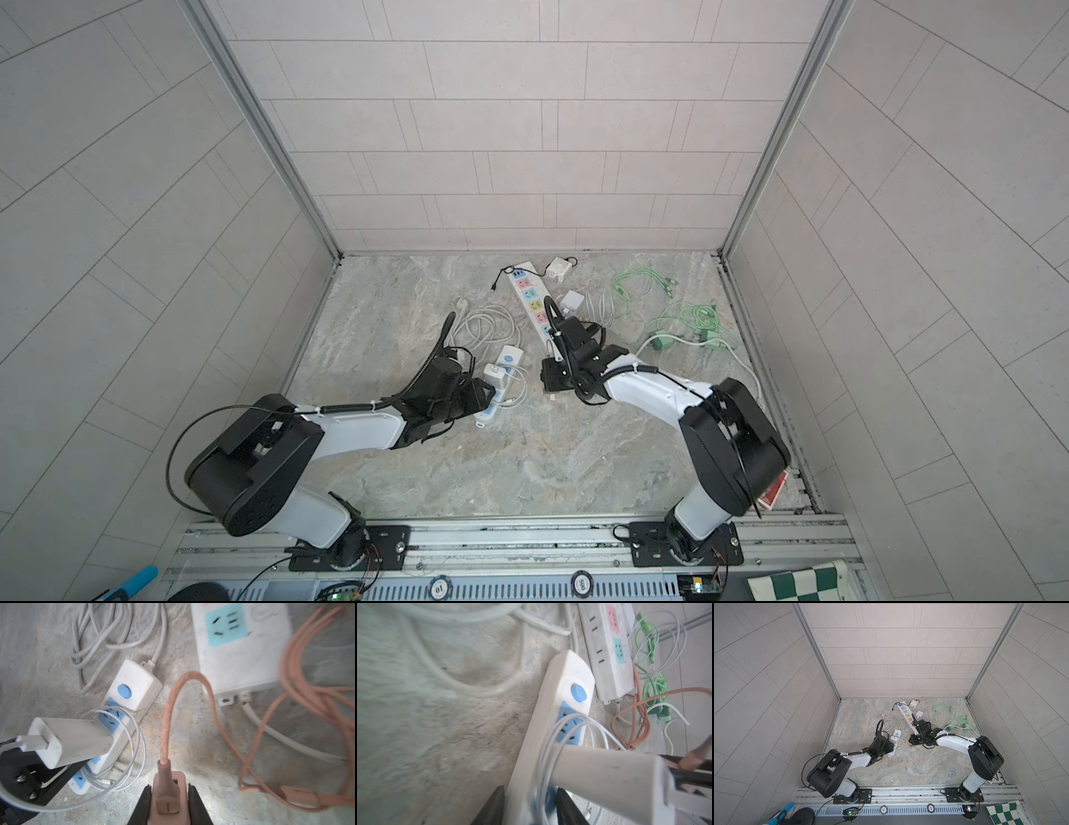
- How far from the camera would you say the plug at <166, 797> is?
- 67 mm.
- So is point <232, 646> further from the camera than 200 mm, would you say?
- No.
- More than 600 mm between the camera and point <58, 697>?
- No.
